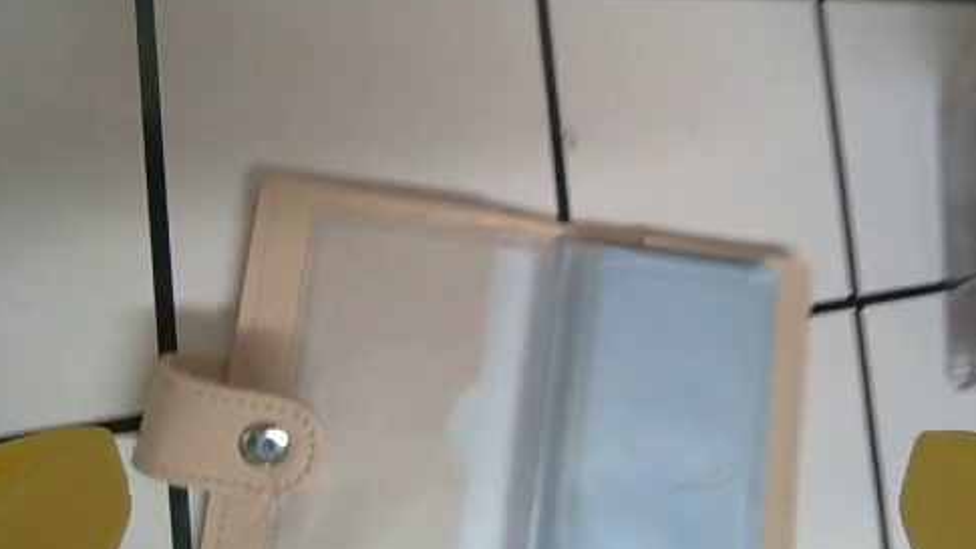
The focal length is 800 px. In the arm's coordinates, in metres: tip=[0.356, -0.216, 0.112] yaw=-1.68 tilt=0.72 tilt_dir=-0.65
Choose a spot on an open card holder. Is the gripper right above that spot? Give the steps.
Open card holder: at (508, 435)
Spot straight below the gripper: (336, 382)
Offset right in the picture ≈ 0.042 m
Offset up in the picture ≈ -0.015 m
Picture right, in the arm's axes = (cos(yaw), sin(yaw)) = (cos(-1.68), sin(-1.68)) = (-0.109, -0.994)
Picture up, in the arm's axes = (-sin(yaw), cos(yaw)) = (0.994, -0.109)
Move = offset right × picture right + offset up × picture up = 0.042 × (-0.109, -0.994) + (-0.015) × (0.994, -0.109) = (-0.019, -0.040) m
New position = tip + move = (0.356, -0.216) + (-0.019, -0.040) = (0.337, -0.256) m
Distance to move = √((-0.019)² + (-0.040)²) = 0.044 m
Lined up (within 0.02 m)? 0.044 ≥ 0.02, so no
